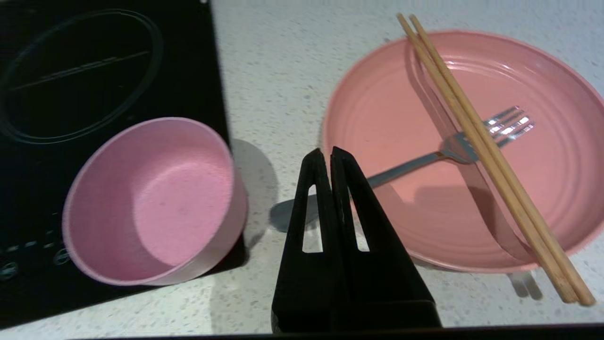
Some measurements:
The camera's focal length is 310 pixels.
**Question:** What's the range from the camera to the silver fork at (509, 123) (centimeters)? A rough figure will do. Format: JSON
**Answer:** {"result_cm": 23}

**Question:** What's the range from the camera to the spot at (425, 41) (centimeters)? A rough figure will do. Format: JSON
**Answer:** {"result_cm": 25}

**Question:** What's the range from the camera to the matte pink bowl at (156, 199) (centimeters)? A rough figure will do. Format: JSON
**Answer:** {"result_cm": 24}

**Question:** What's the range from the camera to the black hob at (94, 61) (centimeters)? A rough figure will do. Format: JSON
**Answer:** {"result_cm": 34}

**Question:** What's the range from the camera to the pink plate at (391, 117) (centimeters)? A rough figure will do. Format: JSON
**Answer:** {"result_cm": 25}

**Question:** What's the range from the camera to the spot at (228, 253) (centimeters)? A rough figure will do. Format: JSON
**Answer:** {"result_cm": 22}

